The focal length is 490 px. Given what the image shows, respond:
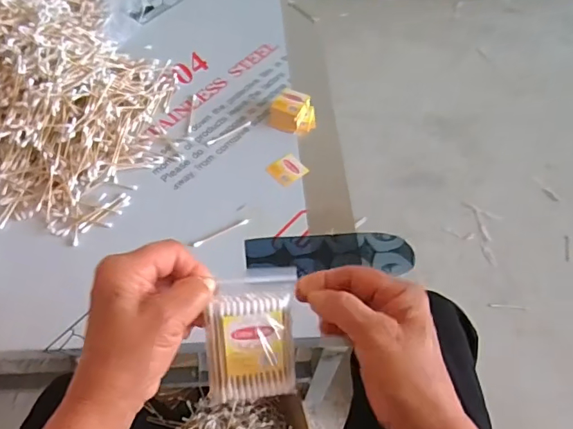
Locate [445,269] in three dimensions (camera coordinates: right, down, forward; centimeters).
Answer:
(35.1, 12.2, 111.7)

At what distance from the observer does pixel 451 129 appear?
4.087ft

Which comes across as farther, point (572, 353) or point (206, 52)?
point (572, 353)

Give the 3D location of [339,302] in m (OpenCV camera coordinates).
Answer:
(0.034, 0.057, 0.321)

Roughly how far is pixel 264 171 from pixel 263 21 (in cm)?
31.2

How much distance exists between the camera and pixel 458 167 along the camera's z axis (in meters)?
1.233

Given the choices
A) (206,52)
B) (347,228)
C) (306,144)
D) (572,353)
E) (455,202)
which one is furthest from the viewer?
(455,202)

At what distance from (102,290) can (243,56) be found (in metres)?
0.558

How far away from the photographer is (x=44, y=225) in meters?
0.569

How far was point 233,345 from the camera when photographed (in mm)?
326

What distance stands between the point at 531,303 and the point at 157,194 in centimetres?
88.8

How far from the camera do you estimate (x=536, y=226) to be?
1.181 m

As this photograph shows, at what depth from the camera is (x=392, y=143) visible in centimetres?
138.4

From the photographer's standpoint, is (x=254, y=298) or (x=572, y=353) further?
(x=572, y=353)

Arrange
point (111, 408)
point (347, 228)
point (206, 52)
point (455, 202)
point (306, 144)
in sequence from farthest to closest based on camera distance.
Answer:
1. point (455, 202)
2. point (206, 52)
3. point (306, 144)
4. point (347, 228)
5. point (111, 408)

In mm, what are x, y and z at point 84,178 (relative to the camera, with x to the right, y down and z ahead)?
(-255, -45, 600)

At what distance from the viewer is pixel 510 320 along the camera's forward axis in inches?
42.31

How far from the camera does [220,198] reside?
611 mm

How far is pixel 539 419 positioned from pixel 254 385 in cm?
90.8

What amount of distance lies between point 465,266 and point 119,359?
38.35 inches

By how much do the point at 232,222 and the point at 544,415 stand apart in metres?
0.815

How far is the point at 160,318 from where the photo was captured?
0.274m

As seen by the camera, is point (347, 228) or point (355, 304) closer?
point (355, 304)
